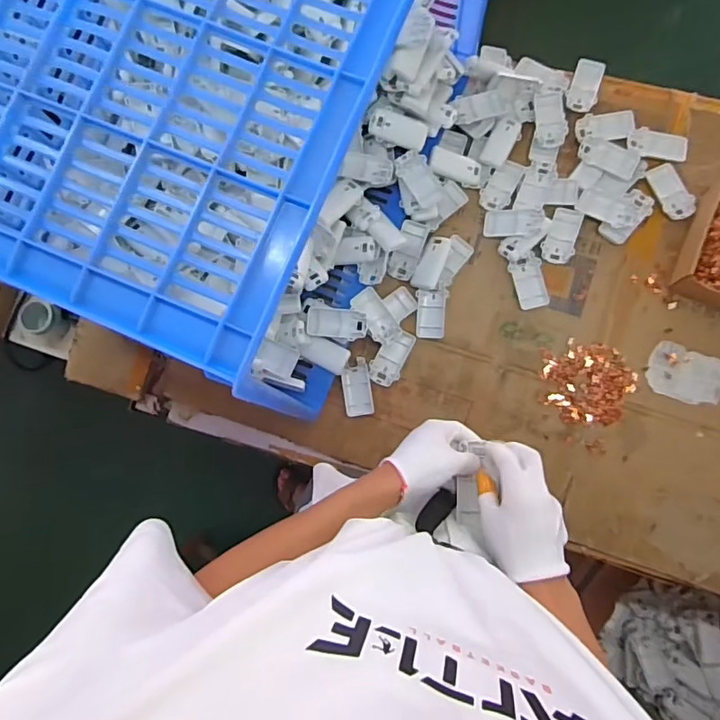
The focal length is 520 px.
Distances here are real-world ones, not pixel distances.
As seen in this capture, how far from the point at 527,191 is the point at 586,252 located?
136mm

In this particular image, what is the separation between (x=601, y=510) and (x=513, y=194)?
1.674 ft

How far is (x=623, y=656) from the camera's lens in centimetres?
93.7

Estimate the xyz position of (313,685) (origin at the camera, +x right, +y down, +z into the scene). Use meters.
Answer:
(-0.023, 0.165, 0.261)

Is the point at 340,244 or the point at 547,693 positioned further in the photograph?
the point at 340,244

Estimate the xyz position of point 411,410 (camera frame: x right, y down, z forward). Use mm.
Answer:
(83, 81, 823)

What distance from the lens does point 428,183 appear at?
0.80 metres

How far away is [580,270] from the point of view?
2.697 feet

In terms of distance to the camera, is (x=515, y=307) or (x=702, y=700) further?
(x=702, y=700)

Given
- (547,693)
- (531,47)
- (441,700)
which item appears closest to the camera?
(441,700)

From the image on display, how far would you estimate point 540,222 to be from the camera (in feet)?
2.62

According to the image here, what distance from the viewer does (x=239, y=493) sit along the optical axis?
6.298 ft

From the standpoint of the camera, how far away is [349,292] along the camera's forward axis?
83.8 cm

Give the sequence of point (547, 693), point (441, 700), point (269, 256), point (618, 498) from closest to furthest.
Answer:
1. point (441, 700)
2. point (547, 693)
3. point (269, 256)
4. point (618, 498)

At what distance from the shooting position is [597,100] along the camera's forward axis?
0.85 m

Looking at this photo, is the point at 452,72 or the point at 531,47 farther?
the point at 531,47

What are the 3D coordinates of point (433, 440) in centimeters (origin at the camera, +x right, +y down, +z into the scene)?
(7.7, 8.4, 54.1)

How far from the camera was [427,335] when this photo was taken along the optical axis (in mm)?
827

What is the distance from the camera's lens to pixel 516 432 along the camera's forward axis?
799 mm

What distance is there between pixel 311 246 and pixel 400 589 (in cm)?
55.6

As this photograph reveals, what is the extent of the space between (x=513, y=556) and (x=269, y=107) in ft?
1.51

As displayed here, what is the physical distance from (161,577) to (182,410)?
20.71 inches

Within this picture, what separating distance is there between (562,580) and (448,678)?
0.786 feet
